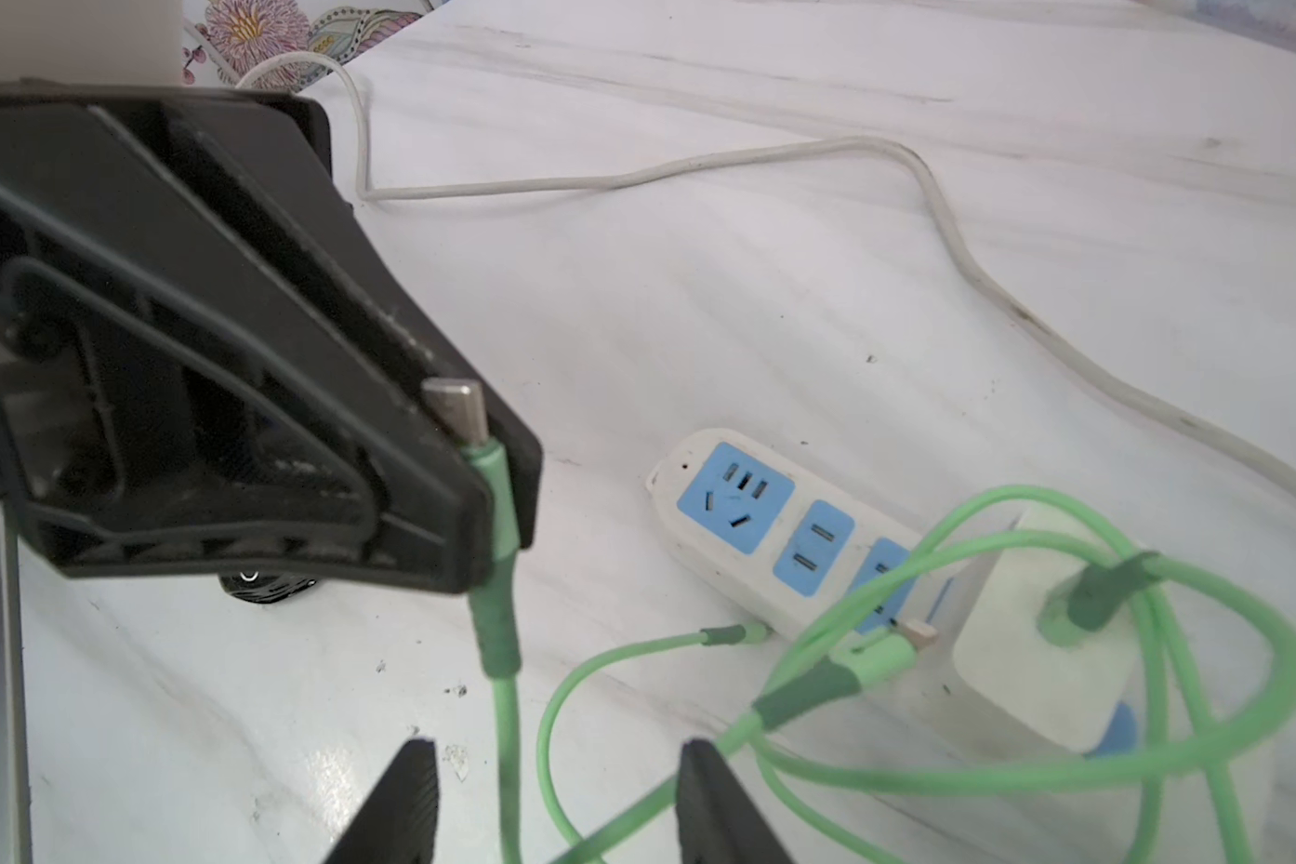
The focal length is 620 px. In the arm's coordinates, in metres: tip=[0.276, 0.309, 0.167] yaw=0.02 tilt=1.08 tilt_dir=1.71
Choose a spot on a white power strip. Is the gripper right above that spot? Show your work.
White power strip: at (764, 528)
Spot straight below the gripper: (649, 844)
Offset right in the picture: about 0.053 m
Offset up in the picture: about 0.092 m
Picture right, in the arm's axes = (cos(yaw), sin(yaw)) = (cos(0.02), sin(0.02)) = (1.000, 0.020)
Picture up, in the arm's axes = (-sin(yaw), cos(yaw)) = (-0.020, 1.000)
Move = offset right * picture right + offset up * picture up = 0.053 * (1.000, 0.020) + 0.092 * (-0.020, 1.000) = (0.051, 0.093) m
New position = tip + move = (0.276, 0.309) + (0.051, 0.093) = (0.327, 0.402) m
Length of the move = sqrt(0.051^2 + 0.093^2) = 0.106 m
Lined up (within 0.02 m)? 0.106 >= 0.02, so no
